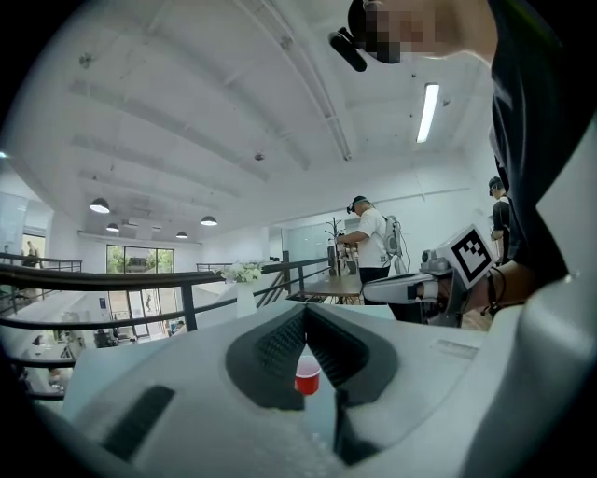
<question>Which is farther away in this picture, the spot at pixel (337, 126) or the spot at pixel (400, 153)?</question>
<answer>the spot at pixel (400, 153)</answer>
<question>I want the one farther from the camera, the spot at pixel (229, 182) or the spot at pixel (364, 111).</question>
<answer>the spot at pixel (229, 182)</answer>
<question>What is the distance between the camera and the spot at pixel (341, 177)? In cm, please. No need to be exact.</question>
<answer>347 centimeters</answer>
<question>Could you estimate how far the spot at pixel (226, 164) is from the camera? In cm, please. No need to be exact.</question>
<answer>347 centimeters</answer>
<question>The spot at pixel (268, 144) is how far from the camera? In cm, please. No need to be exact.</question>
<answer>303 centimeters</answer>
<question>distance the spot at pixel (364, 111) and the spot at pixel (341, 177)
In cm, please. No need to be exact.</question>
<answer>168 centimeters</answer>
